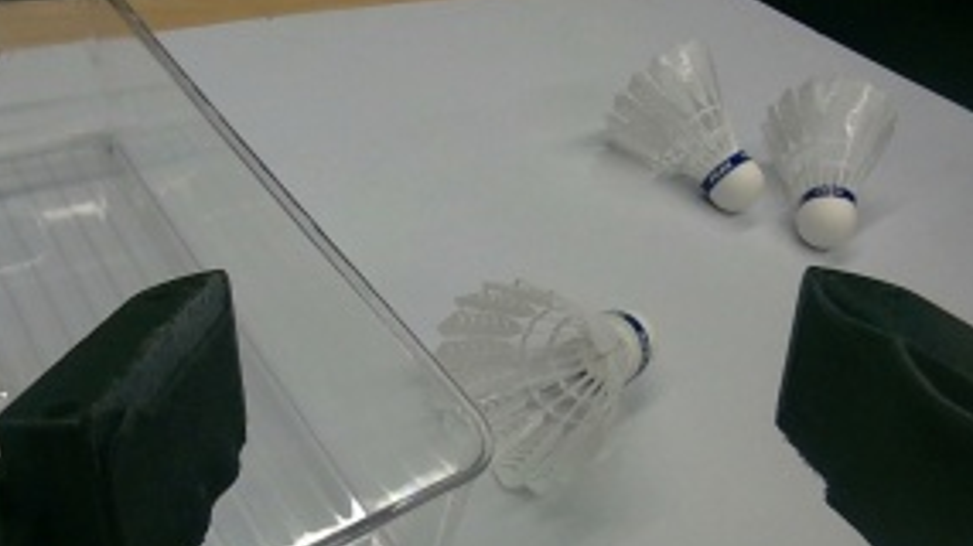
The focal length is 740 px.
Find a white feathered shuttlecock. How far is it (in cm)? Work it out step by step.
Location: (831, 117)
Edges: (796, 213), (847, 79)
Size in pixels = sqrt((847 - 796)^2 + (213 - 79)^2) = 143 px
Actual size ≈ 7.2 cm
Distance from the camera = focal length * actual size / size in pixels = 740 * 7.2 / 143 = 37.3 cm
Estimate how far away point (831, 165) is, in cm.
35.4
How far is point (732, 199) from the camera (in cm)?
35.6
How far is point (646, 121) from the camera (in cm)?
36.4
